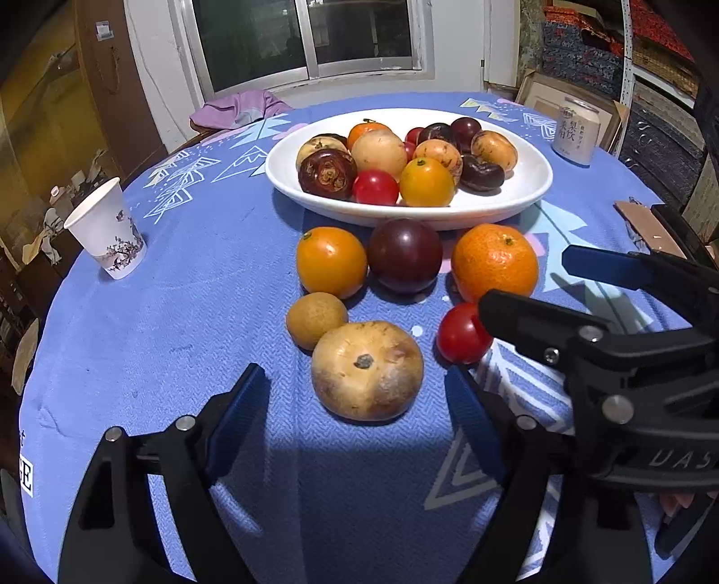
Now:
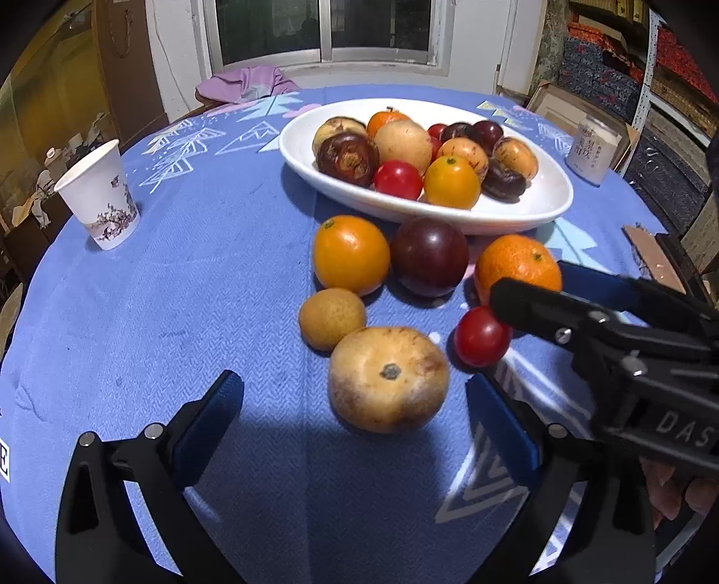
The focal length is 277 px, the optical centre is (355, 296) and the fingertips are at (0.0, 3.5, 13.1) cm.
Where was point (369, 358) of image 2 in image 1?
[343, 350]
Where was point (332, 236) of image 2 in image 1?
[310, 246]
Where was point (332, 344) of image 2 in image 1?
[315, 342]
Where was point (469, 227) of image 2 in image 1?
[447, 223]
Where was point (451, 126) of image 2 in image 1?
[427, 129]
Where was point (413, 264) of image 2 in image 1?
[387, 263]
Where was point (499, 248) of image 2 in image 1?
[469, 239]
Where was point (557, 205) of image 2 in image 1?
[535, 189]
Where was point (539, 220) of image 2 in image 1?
[515, 206]
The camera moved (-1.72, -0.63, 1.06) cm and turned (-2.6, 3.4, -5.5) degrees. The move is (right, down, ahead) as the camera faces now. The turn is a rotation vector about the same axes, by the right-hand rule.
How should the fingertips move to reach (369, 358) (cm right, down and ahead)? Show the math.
In image 1: (343, 350)
Lens distortion: small
Without the rotation = (343, 350) rotated by (2.6, -3.4, 5.5) degrees = (322, 335)
Shift in x = 322 - 369 = -47 px
Pixels from centre = 322 - 355 = -33 px
Depth = (focal length * move right - pixels from centre * move ahead) / shift = (277 * (-1.72) - (-33) * 1.06) / (-47) = (-476.44 - (-34.98)) / (-47) = -441.46 / (-47) = 9.4 cm
Right of the camera = (x - centre x) * depth / focal length = (369 - 355) * 9.4 / 277 = 0.5 cm
Down from the camera = (y - centre y) * depth / focal length = (358 - 296) * 9.4 / 277 = 2.1 cm
Offset = (right, down, depth) - fingertips = (0.5, 2.1, 9.4) - (0.0, 3.5, 13.1) = (0.5, -1.4, -3.7) cm
Between the fingers? no
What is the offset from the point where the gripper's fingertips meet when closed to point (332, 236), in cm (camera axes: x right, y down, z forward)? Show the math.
In image 1: (310, 246)
Lens distortion: small
Without the rotation = (310, 246) rotated by (2.6, -3.4, 5.5) degrees = (298, 227)
Shift in x = 298 - 332 = -34 px
Pixels from centre = 298 - 355 = -57 px
Depth = (focal length * move right - pixels from centre * move ahead) / shift = (277 * (-1.72) - (-57) * 1.06) / (-34) = (-476.44 - (-60.42)) / (-34) = -416.02 / (-34) = 12.2 cm
Right of the camera = (x - centre x) * depth / focal length = (332 - 355) * 12.2 / 277 = -1.0 cm
Down from the camera = (y - centre y) * depth / focal length = (236 - 296) * 12.2 / 277 = -2.6 cm
Offset = (right, down, depth) - fingertips = (-1.0, -2.6, 12.2) - (0.0, 3.5, 13.1) = (-1.0, -6.1, -0.9) cm
Between the fingers? no
